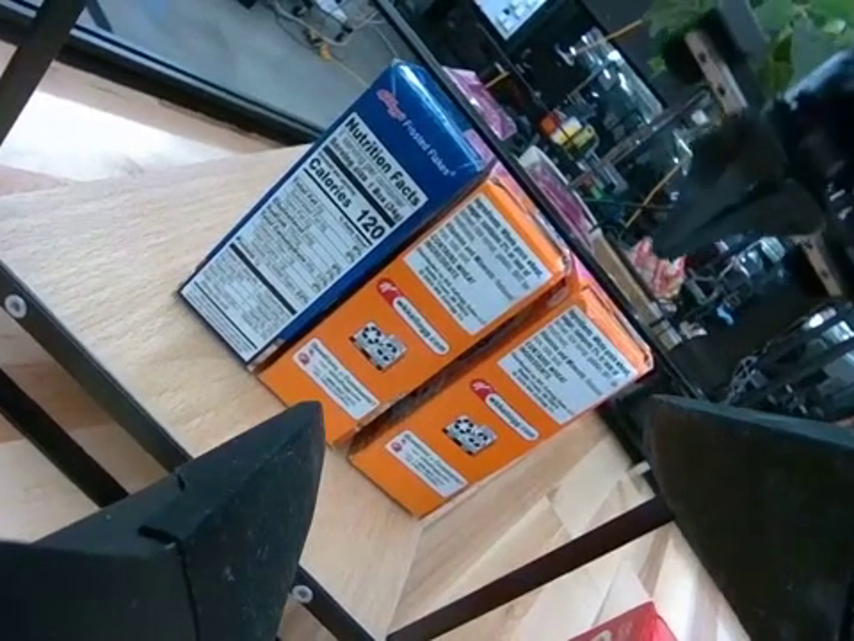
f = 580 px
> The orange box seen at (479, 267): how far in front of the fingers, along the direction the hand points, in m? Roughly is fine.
0.08
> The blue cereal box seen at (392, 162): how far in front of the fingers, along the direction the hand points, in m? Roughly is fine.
0.09
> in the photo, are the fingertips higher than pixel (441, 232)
no
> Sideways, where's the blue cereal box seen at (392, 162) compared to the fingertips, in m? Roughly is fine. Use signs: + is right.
-0.02
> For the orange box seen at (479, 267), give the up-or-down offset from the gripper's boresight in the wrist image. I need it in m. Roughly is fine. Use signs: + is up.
0.01
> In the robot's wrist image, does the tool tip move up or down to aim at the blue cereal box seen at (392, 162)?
up
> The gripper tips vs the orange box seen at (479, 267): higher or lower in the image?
lower
